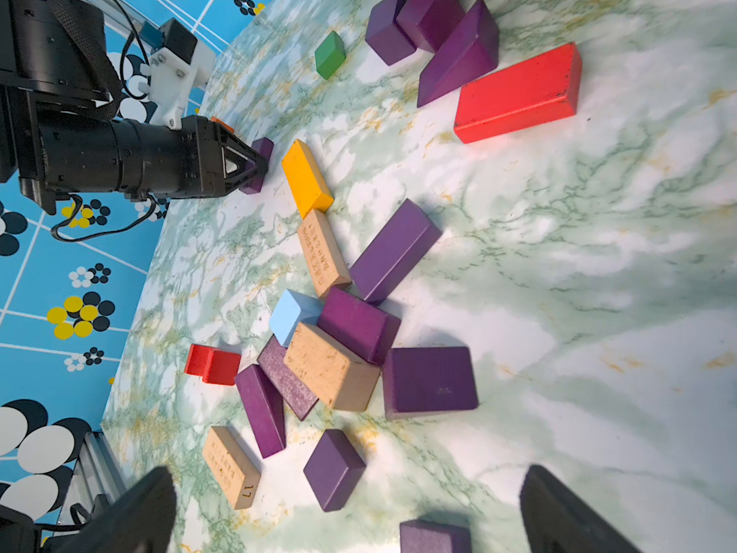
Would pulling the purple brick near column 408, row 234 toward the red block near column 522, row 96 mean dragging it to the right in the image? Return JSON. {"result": "yes"}
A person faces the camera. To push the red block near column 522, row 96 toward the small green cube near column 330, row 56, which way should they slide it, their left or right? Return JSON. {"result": "right"}
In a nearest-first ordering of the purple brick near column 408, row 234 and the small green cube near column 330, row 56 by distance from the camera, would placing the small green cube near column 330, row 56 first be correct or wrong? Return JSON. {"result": "wrong"}
